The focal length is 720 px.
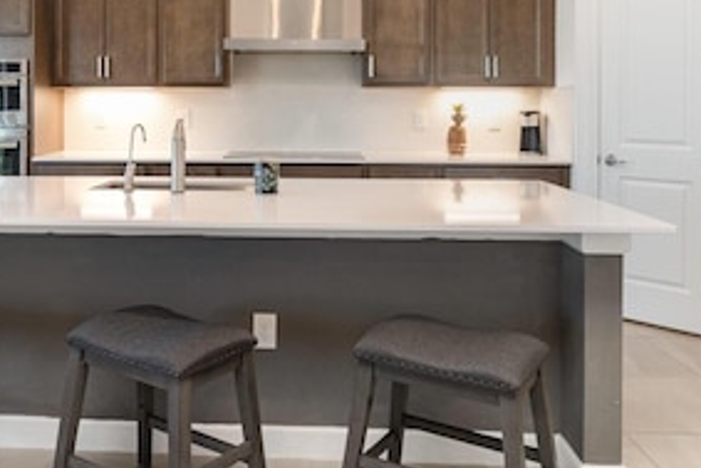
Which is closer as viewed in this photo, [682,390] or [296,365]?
[296,365]

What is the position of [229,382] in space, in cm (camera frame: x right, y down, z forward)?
(-43, 50, 256)

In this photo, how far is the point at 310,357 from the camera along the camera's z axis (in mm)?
2563

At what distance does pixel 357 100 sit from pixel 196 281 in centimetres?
275

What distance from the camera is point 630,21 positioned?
4.14 m

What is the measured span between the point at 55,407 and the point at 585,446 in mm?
1757

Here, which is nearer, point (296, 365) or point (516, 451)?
point (516, 451)

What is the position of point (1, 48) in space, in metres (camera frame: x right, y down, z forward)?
(-2.20, -1.16, 4.16)

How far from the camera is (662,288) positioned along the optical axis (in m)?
4.28

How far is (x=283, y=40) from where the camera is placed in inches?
175

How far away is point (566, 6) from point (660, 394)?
7.71 feet

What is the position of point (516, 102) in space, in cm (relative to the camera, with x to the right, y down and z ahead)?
(111, -92, 500)

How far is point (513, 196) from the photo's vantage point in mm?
2808

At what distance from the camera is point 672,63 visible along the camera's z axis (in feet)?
13.3

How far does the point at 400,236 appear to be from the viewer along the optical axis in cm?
245

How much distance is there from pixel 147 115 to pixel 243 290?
2789 millimetres

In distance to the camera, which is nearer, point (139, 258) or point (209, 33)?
point (139, 258)

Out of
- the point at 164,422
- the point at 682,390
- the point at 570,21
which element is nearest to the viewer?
the point at 164,422

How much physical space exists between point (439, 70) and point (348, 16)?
752 millimetres

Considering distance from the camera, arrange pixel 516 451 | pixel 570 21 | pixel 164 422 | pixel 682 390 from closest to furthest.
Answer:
pixel 516 451 < pixel 164 422 < pixel 682 390 < pixel 570 21

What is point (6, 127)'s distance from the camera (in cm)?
415

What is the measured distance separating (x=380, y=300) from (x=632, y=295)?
2396 millimetres

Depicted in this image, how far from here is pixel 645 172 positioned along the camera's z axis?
13.9 ft
